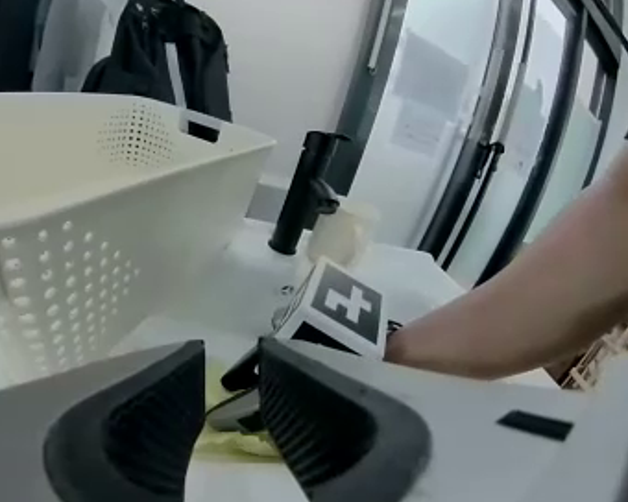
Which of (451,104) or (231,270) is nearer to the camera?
(231,270)

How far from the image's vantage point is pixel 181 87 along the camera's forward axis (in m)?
0.468

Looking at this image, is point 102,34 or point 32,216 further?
point 102,34

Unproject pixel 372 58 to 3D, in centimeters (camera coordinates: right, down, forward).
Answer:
(27.6, -75.4, 99.6)

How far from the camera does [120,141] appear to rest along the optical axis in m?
0.326

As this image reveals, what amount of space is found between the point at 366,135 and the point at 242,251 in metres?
1.043

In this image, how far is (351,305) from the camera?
20.5 centimetres

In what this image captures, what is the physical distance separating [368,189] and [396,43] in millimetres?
680

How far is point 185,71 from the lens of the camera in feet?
1.522

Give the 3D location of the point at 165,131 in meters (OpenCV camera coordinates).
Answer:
(-0.218, -0.180, 0.353)

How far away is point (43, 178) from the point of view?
0.219 meters

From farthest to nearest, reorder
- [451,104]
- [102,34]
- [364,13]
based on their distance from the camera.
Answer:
[451,104] > [364,13] > [102,34]

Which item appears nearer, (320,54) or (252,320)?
(252,320)

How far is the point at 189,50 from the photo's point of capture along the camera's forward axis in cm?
45.3

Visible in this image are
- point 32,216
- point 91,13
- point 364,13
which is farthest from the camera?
point 364,13

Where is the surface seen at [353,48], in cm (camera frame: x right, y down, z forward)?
(21.5, -83.1, 102.7)

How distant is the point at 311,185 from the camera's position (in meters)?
0.343

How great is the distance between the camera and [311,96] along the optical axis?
1072mm

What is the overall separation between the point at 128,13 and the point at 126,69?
0.372ft

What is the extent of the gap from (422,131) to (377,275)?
114.7 centimetres

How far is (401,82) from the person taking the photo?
1166mm

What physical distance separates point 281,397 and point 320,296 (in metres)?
0.098

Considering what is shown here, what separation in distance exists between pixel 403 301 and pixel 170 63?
0.638 meters
